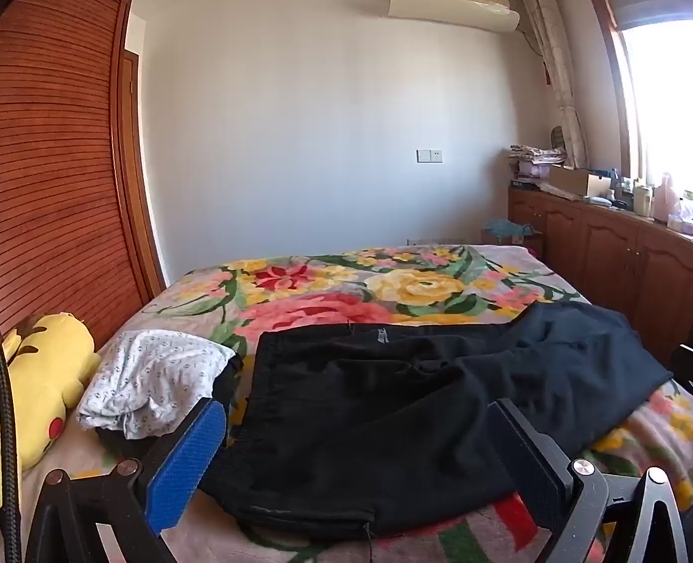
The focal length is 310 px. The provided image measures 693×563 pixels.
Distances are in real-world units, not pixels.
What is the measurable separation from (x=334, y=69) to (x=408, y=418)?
76.71 inches

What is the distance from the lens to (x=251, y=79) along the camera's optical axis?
1.62 metres

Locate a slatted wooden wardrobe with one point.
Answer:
(46, 172)

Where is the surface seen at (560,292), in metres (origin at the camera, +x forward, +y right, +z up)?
(0.797, 0.656, -0.019)

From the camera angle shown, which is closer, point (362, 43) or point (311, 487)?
point (311, 487)

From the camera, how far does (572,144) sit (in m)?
1.38

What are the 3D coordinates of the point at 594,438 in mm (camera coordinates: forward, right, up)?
(322, 388, -235)

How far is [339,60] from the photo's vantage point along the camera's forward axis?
1.59 m

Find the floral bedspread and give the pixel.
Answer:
(357, 293)

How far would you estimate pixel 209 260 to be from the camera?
208.1 centimetres

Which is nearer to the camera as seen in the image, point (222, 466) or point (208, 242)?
point (222, 466)

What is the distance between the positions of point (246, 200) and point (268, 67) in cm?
90.6

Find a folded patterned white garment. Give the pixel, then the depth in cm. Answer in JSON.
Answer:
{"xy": [152, 379], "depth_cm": 41.8}

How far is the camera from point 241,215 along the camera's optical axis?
1973 mm

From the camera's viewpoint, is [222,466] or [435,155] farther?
[435,155]

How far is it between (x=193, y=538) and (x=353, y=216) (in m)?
1.89

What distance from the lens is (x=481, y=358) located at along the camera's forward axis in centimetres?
46.3

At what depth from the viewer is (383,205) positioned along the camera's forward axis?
76.41 inches

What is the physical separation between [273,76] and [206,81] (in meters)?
0.47

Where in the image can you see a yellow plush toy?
[31, 379]

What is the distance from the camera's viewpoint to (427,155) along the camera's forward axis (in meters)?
1.82
